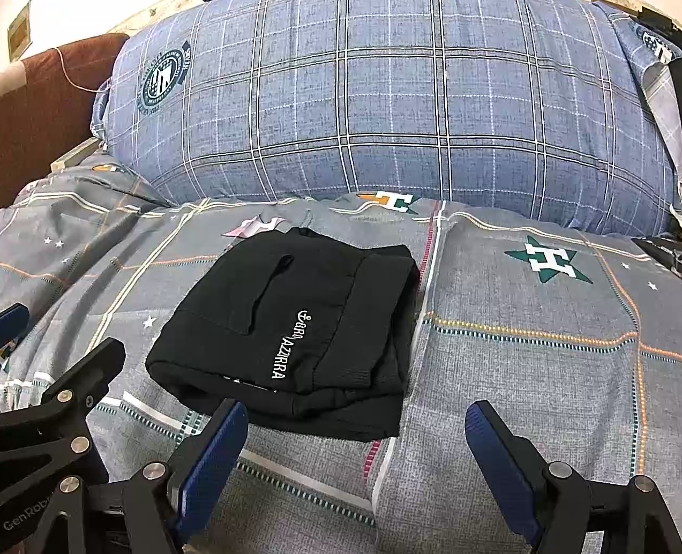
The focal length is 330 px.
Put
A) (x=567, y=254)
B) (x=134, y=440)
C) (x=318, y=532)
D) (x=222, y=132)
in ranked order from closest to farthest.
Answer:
(x=318, y=532) → (x=134, y=440) → (x=567, y=254) → (x=222, y=132)

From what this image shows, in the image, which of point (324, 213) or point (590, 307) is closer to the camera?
point (590, 307)

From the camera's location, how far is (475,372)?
22.5 centimetres

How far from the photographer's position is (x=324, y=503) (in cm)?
17.1

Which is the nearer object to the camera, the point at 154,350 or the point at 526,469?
the point at 526,469

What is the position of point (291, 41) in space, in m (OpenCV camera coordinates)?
(-0.088, -0.411, 0.460)

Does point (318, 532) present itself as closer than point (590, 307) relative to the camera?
Yes

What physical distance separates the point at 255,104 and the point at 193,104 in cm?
14.2

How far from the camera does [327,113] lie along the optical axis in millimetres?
488

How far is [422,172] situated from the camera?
490 mm

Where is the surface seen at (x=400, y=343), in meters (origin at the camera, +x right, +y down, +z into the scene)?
(0.041, 0.046, 0.223)

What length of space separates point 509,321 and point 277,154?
1.470 feet

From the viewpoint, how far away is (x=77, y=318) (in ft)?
1.031

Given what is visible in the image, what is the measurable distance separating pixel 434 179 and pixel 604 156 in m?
0.302

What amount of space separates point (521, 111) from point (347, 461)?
51.6cm

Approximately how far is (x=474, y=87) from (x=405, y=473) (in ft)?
1.679

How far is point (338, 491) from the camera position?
17.6cm

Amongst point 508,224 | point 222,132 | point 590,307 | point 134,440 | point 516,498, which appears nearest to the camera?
point 516,498

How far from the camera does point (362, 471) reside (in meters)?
0.182

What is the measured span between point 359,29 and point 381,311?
48.3 centimetres

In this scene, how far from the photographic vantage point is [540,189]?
0.441 meters

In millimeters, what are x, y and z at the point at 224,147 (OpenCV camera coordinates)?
(-213, -240, 545)

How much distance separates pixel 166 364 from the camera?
0.196m
